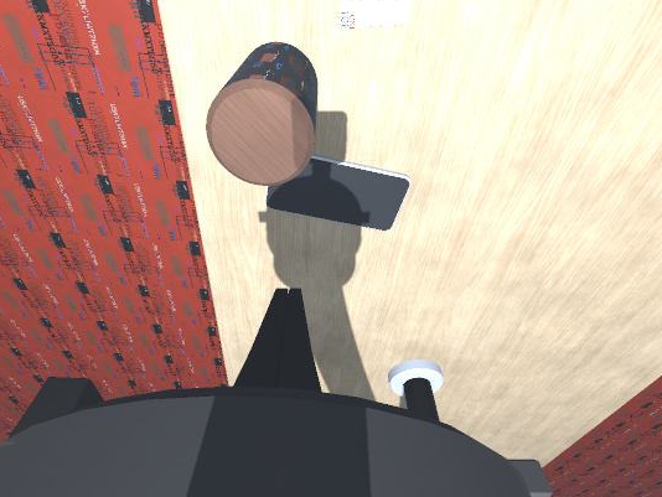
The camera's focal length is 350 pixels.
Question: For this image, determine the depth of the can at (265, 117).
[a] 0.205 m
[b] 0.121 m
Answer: [a]

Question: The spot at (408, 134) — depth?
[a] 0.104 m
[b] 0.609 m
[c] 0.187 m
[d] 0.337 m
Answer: [d]

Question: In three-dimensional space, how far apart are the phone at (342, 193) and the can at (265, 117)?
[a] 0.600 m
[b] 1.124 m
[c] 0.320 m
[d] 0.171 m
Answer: [d]

